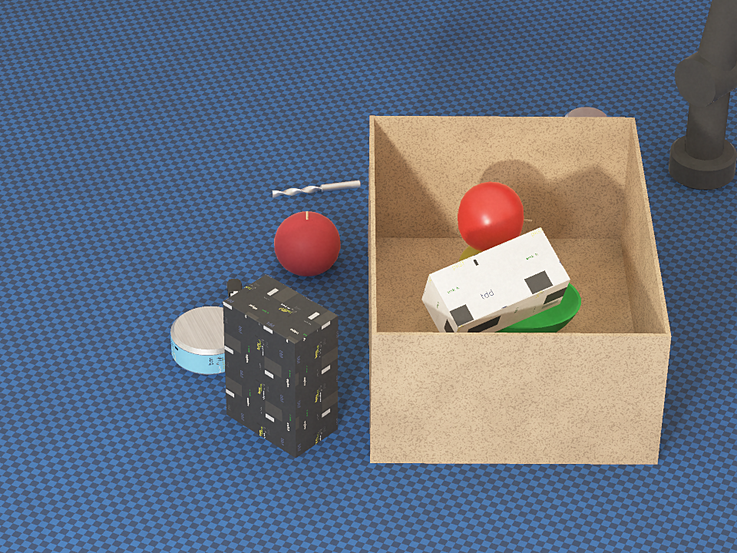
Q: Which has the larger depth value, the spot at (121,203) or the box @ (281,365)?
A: spot at (121,203)
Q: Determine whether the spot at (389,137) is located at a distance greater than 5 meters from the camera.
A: no
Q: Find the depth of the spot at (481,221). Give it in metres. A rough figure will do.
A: 2.7
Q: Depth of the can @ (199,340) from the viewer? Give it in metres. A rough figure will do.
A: 2.7
